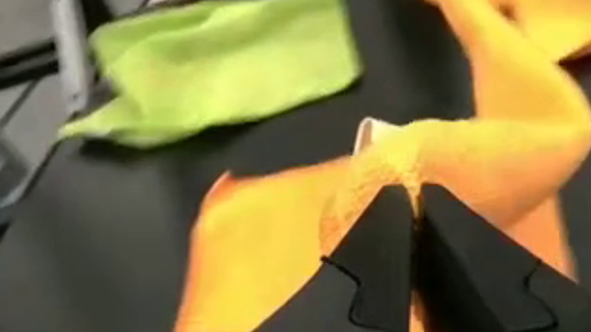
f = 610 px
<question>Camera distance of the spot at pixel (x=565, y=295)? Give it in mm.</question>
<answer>65 mm</answer>
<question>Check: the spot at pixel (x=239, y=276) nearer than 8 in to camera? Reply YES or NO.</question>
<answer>NO</answer>
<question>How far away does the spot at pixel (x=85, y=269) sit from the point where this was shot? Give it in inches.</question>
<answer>17.4 in</answer>
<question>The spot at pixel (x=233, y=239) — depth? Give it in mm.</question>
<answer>403 mm</answer>
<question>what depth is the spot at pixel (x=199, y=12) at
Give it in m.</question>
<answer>0.644 m</answer>
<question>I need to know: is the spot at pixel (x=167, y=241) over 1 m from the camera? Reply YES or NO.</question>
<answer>NO</answer>
